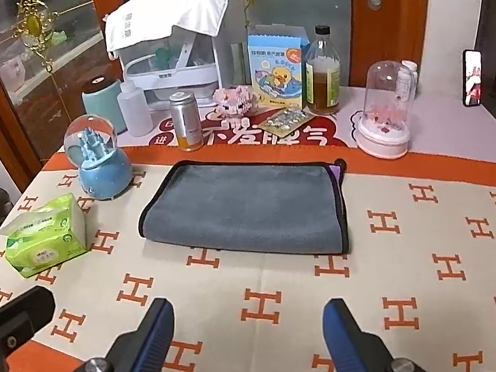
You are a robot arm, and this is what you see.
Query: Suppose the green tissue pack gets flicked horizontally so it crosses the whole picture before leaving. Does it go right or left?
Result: right
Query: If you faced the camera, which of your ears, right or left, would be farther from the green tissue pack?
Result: left
